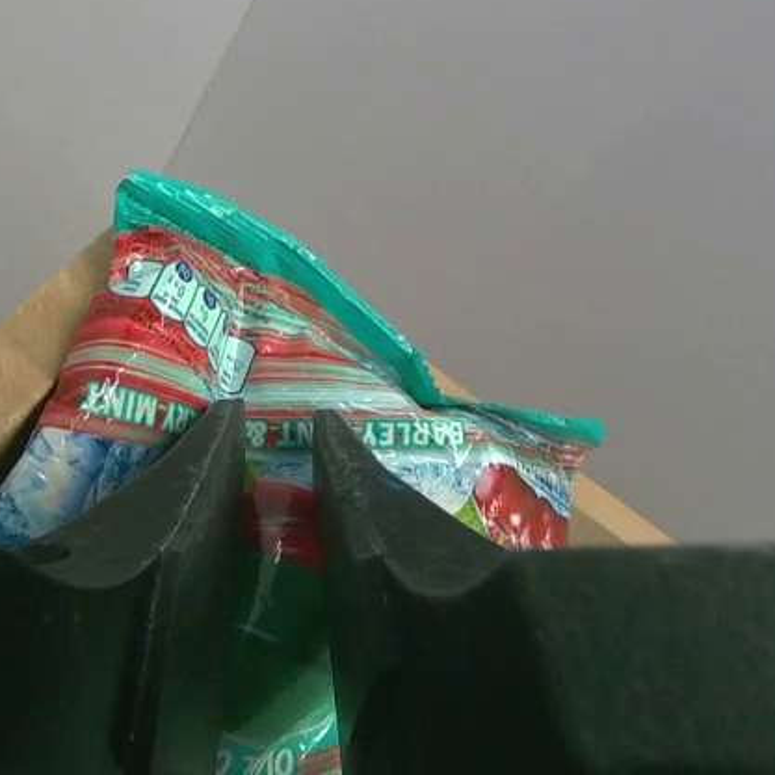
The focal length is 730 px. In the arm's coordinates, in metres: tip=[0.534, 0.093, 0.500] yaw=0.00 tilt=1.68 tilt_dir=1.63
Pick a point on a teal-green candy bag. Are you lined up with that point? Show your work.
Teal-green candy bag: at (316, 331)
Where the gripper would land if lowered vertically: (276, 423)
Gap right in the image ≈ 0.002 m
Gap up in the image ≈ 0.016 m
Image right, in the arm's axes = (cos(yaw), sin(yaw)) = (cos(0.00), sin(0.00)) = (1.000, 0.000)
Image up, in the arm's axes = (-sin(yaw), cos(yaw)) = (0.000, 1.000)
Move = gap right × image right + gap up × image up = 0.002 × (1.000, 0.000) + 0.016 × (0.000, 1.000) = (0.002, 0.016) m
Goal = tip + move = (0.534, 0.093) + (0.002, 0.016) = (0.536, 0.109) m
Length of the move = √(0.002² + 0.016²) = 0.016 m
Lined up (within 0.02 m)? 0.016 < 0.02, so yes
